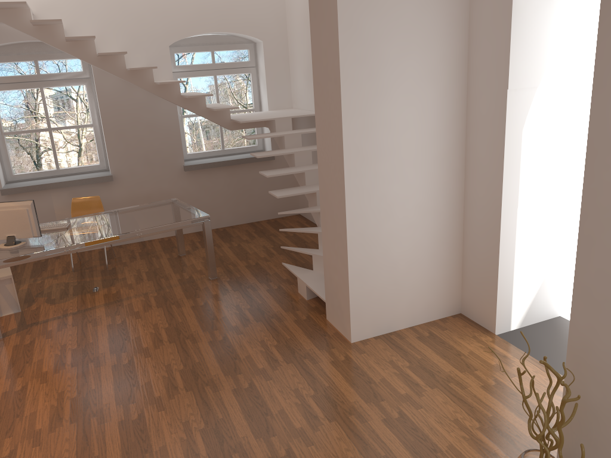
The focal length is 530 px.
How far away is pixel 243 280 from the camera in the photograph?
232 inches

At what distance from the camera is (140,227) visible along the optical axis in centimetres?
548

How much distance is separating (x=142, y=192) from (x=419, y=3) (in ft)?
15.7

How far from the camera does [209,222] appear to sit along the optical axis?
5792 mm

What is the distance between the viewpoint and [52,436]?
11.6 feet

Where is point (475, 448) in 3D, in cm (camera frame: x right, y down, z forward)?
(102, 132, 317)

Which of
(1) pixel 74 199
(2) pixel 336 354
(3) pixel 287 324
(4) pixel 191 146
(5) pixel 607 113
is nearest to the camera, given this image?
(5) pixel 607 113

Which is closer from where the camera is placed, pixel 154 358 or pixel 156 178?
pixel 154 358

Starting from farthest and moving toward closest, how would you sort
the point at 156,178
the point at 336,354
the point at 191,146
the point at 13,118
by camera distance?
the point at 191,146 > the point at 13,118 > the point at 156,178 > the point at 336,354

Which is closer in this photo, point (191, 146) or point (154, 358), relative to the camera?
point (154, 358)

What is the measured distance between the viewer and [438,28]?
4004 mm

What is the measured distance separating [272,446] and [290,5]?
5932mm

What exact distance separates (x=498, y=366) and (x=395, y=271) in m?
1.07

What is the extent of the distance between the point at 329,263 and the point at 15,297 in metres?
3.32

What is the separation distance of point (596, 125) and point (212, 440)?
2804 mm

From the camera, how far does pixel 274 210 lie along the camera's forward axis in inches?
321

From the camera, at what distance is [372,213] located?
4.19 metres

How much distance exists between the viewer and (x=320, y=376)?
4.01 m

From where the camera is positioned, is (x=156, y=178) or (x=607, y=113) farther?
(x=156, y=178)

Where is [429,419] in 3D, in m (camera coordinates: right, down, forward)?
(0.81, 1.24, 3.45)

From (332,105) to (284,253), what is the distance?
2.95 m

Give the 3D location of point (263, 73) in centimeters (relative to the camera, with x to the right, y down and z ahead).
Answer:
(-61, -225, 765)

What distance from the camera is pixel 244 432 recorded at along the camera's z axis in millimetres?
3440
